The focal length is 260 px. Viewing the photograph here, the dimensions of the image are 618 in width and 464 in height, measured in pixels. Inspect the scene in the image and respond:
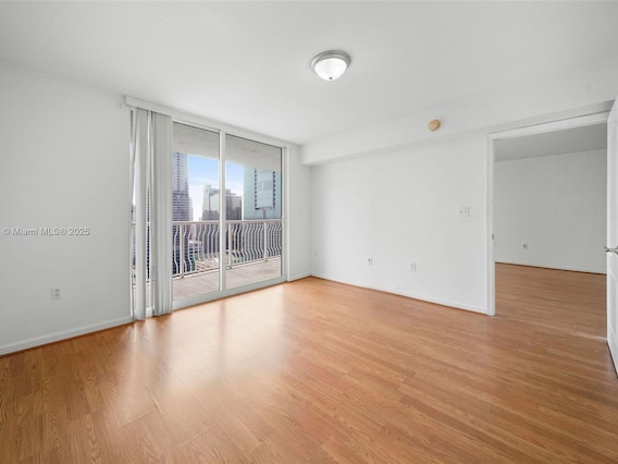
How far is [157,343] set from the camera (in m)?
2.43

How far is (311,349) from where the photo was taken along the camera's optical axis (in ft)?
7.81

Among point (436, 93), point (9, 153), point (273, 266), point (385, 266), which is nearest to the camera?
point (9, 153)

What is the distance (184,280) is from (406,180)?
13.1ft

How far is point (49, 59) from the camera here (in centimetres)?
214

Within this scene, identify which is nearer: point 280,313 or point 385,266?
point 280,313

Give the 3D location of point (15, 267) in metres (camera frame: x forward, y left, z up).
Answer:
(2.22, 2.60, -0.31)

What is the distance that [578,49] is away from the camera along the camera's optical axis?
7.25 feet

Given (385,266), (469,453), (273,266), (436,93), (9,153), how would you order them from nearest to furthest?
1. (469,453)
2. (9,153)
3. (436,93)
4. (385,266)
5. (273,266)

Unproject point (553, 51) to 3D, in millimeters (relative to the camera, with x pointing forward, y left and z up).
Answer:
(2223, -1971, 1458)

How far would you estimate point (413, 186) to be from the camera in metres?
3.91

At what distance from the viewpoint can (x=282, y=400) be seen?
1.71 metres

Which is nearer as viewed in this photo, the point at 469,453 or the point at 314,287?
the point at 469,453

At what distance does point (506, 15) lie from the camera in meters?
1.82

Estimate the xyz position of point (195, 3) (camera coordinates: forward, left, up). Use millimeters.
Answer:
(1636, 724, 1442)

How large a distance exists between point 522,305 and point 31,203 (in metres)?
5.65

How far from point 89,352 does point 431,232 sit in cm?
408

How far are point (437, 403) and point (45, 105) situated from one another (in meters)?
4.04

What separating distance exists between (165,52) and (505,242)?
7592mm

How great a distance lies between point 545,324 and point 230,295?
389 cm

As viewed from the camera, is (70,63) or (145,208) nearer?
(70,63)

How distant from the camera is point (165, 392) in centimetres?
175

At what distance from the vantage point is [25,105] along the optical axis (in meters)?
2.26
